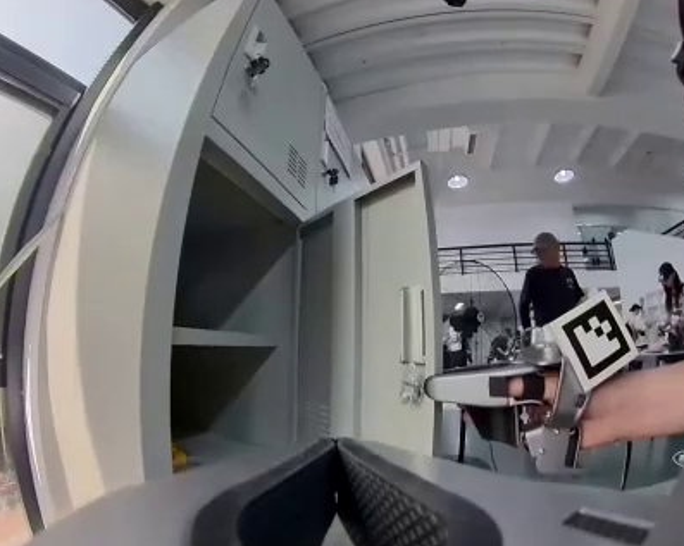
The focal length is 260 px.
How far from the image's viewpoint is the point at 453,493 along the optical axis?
0.054 meters

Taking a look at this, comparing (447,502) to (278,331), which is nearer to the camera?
(447,502)

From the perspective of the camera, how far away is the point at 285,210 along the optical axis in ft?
1.455

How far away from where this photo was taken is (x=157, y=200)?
212 millimetres

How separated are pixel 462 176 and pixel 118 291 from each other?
6.504 m

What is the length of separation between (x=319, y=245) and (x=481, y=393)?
1.101ft

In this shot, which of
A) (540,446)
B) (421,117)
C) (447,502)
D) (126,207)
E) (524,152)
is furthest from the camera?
(524,152)

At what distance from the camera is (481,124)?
64.68 inches

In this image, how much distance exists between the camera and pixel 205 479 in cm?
5.8

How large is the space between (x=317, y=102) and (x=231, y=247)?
42.4 centimetres

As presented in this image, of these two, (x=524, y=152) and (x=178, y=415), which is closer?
(x=178, y=415)

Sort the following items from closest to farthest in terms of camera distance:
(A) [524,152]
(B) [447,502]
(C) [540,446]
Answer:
1. (B) [447,502]
2. (C) [540,446]
3. (A) [524,152]

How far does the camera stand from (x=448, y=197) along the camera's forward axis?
20.542ft

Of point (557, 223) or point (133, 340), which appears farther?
point (557, 223)

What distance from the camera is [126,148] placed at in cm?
28.8

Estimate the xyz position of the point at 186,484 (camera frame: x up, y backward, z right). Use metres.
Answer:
(-0.061, -0.054, -0.046)

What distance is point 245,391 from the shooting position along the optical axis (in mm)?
453

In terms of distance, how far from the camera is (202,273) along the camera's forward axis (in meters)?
0.562

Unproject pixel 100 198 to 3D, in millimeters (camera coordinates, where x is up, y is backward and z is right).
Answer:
(117, -281, -331)

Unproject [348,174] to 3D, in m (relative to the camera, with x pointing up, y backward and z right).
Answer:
(0.315, -0.825, 0.023)

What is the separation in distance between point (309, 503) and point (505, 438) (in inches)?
10.43

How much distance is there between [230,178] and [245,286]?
9.53 inches

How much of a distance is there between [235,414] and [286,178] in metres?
0.463
